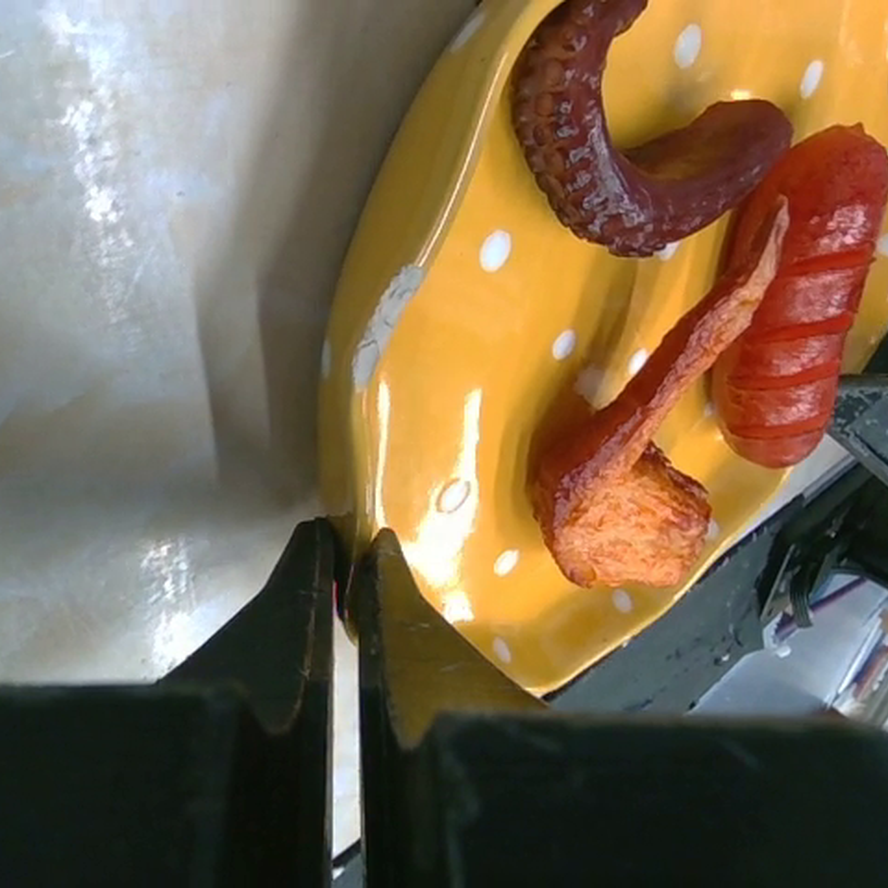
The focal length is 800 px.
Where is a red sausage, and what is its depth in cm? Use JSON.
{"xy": [805, 295], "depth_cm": 17.1}
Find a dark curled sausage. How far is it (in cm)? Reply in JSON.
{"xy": [602, 128], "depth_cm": 11.9}
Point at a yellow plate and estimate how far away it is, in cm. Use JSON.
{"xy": [452, 350], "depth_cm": 14.2}
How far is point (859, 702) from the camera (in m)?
1.104
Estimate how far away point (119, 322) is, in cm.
10.9
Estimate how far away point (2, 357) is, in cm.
10.1
